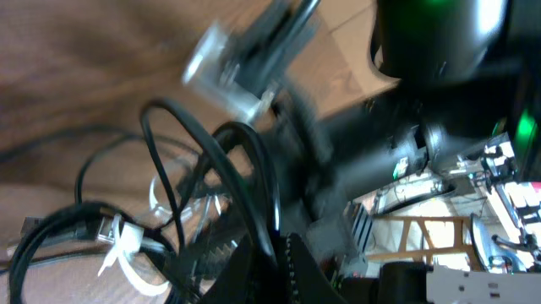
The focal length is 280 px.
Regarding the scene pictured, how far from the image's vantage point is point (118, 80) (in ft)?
1.02

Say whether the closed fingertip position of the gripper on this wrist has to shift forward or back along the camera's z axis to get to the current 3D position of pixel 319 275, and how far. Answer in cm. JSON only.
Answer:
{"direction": "back", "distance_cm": 2.9}

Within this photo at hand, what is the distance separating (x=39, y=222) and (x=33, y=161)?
55mm

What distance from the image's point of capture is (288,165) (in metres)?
0.14

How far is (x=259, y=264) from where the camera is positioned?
0.255 ft

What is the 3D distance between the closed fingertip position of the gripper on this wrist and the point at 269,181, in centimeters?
2.4

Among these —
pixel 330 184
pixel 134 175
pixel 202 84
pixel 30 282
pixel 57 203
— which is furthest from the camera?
pixel 134 175

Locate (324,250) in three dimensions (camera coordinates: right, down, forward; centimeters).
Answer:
(2.7, 5.0, 14.1)

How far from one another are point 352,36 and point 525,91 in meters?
0.70

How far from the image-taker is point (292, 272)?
0.229ft

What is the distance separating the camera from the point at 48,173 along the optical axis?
24.3cm

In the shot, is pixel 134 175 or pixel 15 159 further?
pixel 134 175

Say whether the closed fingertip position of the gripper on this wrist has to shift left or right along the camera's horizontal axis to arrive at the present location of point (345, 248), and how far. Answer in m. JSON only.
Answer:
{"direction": "right", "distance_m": 0.039}

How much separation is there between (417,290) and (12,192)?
423 mm

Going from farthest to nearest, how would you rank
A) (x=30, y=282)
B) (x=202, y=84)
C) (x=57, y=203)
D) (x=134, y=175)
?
1. (x=134, y=175)
2. (x=57, y=203)
3. (x=30, y=282)
4. (x=202, y=84)

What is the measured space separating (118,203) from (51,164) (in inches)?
2.67

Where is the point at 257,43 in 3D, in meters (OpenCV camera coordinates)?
(-0.006, -0.044, 0.110)

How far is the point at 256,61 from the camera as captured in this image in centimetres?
11.1

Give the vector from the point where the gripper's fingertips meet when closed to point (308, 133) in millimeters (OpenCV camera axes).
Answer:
(20, -44, 45)

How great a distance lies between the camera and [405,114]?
0.15 m

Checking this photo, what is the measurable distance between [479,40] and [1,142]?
1.107ft

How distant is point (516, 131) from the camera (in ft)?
0.44

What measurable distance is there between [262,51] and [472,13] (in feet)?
0.29

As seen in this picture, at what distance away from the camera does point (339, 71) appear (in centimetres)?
74.9

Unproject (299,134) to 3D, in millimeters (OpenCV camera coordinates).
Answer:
(14, -9, 141)

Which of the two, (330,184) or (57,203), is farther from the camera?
(57,203)

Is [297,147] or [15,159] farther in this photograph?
[15,159]
